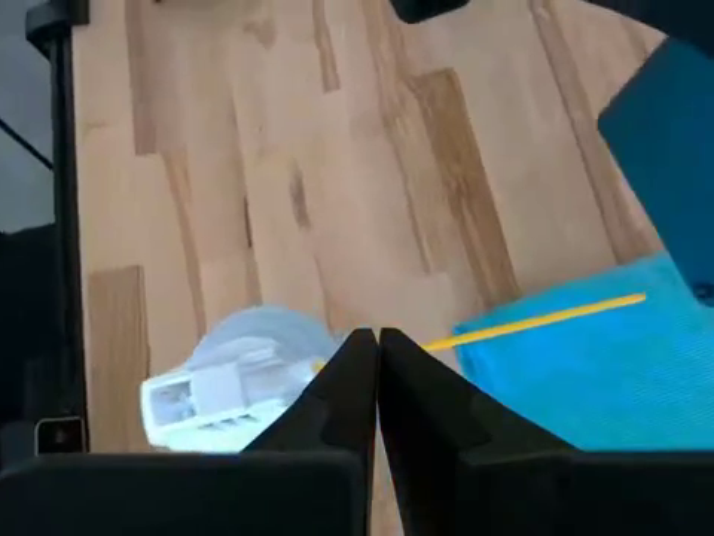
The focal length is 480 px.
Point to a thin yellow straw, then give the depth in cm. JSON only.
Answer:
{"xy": [537, 323], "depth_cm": 31.1}

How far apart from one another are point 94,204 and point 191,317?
0.123 m

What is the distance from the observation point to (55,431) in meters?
0.290

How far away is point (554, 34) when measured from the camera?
1.193ft

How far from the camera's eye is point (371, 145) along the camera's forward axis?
1.163ft

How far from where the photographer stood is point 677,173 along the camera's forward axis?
19.7cm

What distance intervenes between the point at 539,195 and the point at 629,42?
0.455 feet

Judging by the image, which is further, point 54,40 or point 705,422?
point 54,40

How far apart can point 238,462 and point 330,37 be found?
39.8 centimetres

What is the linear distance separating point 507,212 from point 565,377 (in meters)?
0.113

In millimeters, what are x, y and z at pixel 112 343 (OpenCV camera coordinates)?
(-174, 53, 334)

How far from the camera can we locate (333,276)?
332 millimetres

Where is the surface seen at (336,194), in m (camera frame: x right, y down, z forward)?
(-0.015, -0.053, 0.347)

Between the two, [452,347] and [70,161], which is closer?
[452,347]

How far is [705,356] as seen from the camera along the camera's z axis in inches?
11.77

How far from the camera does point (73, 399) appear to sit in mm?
319

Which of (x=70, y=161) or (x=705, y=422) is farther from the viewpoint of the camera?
(x=70, y=161)

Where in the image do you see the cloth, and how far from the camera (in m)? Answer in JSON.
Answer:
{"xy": [647, 378], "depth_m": 0.299}

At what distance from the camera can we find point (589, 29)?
0.362 m
